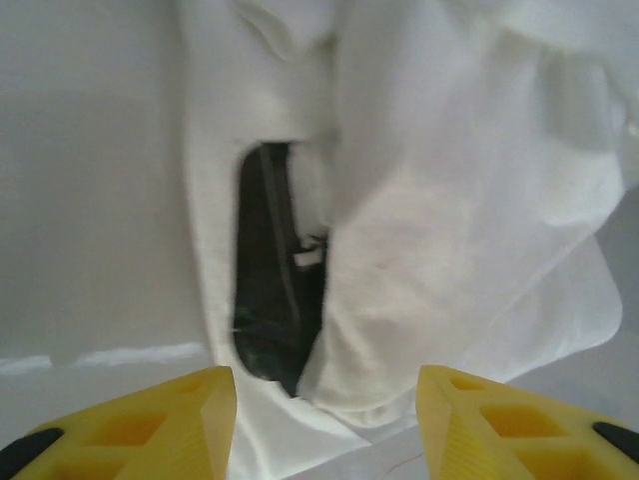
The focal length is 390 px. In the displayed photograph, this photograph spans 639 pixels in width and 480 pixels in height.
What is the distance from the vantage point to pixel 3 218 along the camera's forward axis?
0.302 ft

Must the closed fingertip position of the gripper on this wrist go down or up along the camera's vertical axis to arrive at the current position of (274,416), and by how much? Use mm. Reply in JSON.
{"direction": "down", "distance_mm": 28}

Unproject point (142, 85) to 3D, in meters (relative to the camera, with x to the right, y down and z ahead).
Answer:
(-0.046, -0.040, 0.100)

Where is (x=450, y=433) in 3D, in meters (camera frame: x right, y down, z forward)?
(0.024, 0.036, 0.071)

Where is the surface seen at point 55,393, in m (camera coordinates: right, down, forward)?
(-0.072, 0.042, 0.106)

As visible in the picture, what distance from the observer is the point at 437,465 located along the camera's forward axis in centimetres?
7.9

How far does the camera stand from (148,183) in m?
0.106

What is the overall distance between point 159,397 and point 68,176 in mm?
60

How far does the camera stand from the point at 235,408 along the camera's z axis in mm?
95

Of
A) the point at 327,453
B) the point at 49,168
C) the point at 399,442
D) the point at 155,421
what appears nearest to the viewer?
the point at 155,421

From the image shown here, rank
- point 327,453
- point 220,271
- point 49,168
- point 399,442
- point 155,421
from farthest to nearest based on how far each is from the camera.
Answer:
1. point 399,442
2. point 327,453
3. point 220,271
4. point 49,168
5. point 155,421

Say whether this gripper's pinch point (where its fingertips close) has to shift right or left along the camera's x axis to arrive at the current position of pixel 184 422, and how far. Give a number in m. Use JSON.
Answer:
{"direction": "left", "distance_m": 0.025}

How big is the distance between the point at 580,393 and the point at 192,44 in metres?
0.317

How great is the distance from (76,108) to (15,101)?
0.012 meters

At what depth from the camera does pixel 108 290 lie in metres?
0.107

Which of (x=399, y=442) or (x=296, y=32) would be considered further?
(x=399, y=442)

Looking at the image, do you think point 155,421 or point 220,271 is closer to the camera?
point 155,421

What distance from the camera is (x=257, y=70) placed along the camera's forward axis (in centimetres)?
11.2

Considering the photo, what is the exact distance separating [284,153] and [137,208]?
0.144 feet

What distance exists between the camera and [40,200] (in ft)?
0.312

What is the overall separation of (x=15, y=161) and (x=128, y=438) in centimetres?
6.8

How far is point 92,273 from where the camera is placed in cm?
10.4

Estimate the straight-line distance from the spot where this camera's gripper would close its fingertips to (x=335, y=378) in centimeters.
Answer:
3.0

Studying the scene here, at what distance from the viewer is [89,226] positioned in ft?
0.332

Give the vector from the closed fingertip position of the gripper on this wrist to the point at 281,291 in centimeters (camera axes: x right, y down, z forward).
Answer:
(-1.4, -1.8, 3.1)

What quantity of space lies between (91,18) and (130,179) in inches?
1.51

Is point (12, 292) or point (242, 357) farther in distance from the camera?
point (242, 357)
